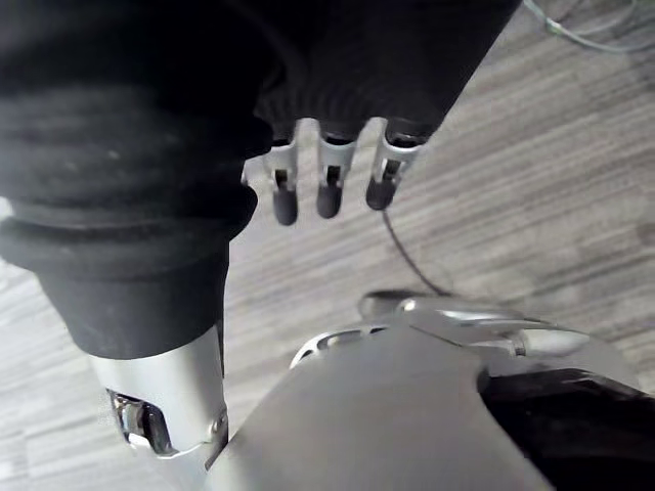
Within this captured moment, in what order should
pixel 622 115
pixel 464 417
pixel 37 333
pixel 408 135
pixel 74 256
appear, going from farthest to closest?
pixel 37 333 → pixel 622 115 → pixel 408 135 → pixel 464 417 → pixel 74 256

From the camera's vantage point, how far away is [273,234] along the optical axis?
641 millimetres

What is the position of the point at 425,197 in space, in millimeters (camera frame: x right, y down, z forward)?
(194, -108, 563)

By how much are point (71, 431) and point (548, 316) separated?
106.6 cm

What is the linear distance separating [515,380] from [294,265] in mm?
528

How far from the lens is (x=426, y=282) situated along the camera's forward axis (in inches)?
21.78

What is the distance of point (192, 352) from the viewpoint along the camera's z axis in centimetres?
6.5

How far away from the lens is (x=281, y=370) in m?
0.617

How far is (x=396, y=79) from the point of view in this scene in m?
0.075

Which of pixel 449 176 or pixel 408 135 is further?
pixel 449 176

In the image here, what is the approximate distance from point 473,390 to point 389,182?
0.321 ft

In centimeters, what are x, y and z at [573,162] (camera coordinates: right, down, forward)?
(41.6, -15.5, 50.3)

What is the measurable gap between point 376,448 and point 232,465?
38 millimetres

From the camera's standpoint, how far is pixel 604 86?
49.8 centimetres

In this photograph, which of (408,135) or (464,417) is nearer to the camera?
(464,417)

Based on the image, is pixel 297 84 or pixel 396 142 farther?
pixel 396 142

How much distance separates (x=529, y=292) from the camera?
50.8cm

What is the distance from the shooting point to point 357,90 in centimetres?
7.5

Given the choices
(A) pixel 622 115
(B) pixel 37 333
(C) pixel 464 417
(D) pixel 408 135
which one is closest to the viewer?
(C) pixel 464 417

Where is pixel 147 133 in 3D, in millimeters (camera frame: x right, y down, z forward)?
(-23, -17, 42)

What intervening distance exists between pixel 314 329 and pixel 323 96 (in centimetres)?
55.9

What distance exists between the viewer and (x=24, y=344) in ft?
2.701

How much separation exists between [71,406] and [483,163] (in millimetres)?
1070
